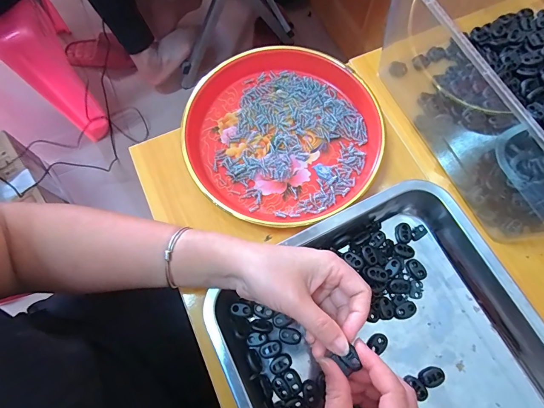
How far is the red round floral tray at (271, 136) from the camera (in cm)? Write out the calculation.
Edge pixels: (181, 137), (385, 137)
True span ~ 23.1 cm
Span in the image = 385 - 181 = 204 px
Focal length ~ 340 px
Distance = focal length * true span / span in the image = 340 * 23.1 / 204 = 38.5 cm
